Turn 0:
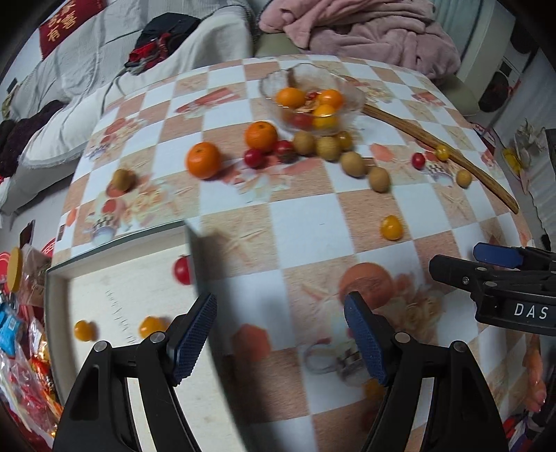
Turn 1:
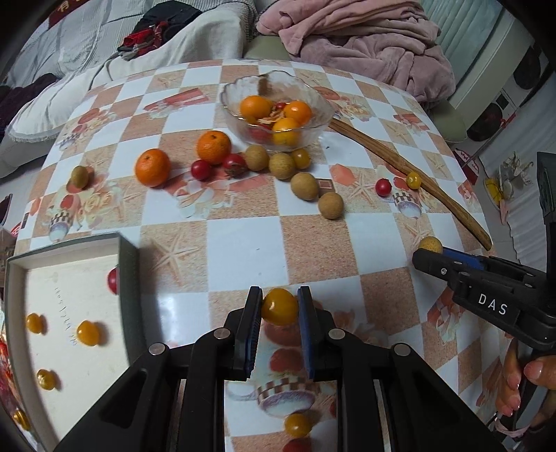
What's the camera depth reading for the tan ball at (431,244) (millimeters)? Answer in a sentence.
That's 153 millimetres.

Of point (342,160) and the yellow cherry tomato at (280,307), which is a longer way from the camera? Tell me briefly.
Farther: point (342,160)

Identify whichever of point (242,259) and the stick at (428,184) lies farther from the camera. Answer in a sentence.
I'd go with the stick at (428,184).

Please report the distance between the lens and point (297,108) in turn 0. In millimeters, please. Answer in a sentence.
Its depth is about 231 millimetres.

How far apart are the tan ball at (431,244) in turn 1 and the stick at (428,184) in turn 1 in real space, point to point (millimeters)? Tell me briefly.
Around 146 millimetres.

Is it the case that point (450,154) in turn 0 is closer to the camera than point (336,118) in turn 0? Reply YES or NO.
NO

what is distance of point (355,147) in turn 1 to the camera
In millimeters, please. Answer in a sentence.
Its depth is about 256 millimetres.

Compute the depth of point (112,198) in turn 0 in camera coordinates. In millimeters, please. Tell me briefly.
Somewhere near 206 millimetres.

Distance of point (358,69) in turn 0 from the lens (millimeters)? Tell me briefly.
314 millimetres or so.

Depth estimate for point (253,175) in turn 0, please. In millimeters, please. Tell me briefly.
Roughly 212 millimetres from the viewpoint.

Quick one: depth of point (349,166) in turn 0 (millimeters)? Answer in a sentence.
Point (349,166) in turn 0 sits about 197 millimetres away.

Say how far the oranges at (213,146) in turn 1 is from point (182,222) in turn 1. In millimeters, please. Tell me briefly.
Best guess: 78 millimetres.

